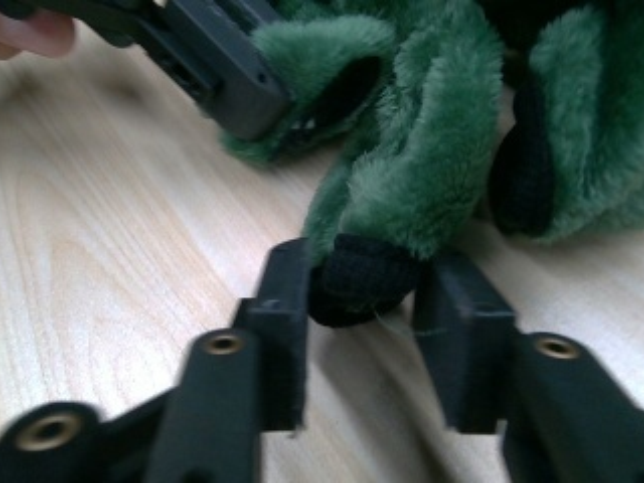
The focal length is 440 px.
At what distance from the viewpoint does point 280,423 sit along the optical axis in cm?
7.1

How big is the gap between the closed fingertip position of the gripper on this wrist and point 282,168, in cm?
5.3

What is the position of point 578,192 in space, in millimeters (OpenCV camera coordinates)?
(60, -12, 102)

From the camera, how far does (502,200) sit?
11.5 cm

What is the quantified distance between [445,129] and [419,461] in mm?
74

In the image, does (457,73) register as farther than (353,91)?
No

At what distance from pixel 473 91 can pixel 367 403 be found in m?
0.07

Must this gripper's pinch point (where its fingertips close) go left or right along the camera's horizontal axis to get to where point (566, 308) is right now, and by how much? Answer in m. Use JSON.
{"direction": "right", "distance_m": 0.055}

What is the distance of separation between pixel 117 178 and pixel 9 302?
0.06 metres

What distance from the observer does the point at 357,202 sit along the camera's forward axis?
8.7 cm

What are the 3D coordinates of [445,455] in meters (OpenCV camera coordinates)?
(0.028, 0.049, 0.100)

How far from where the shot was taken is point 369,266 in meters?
0.08

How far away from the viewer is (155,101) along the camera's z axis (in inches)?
7.05

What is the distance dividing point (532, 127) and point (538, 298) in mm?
44

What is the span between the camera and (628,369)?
0.10 meters

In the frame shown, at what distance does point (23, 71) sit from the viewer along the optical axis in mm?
207

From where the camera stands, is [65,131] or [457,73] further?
[65,131]

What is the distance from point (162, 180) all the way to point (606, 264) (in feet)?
0.47

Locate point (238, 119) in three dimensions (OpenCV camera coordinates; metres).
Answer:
(-0.023, -0.034, 0.121)

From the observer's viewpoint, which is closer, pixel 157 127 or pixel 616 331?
pixel 616 331

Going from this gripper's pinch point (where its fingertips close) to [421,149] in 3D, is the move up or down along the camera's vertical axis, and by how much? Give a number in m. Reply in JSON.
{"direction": "up", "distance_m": 0.023}

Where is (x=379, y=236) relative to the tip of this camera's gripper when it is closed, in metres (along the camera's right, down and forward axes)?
(0.003, -0.007, -0.028)

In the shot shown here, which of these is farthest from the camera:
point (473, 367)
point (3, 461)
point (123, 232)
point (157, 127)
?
point (157, 127)

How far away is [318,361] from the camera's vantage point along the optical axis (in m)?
0.12

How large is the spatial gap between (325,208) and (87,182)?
0.11m

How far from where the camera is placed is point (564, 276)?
116 mm

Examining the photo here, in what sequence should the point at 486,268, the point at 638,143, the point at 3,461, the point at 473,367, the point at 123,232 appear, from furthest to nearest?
the point at 123,232
the point at 486,268
the point at 638,143
the point at 473,367
the point at 3,461
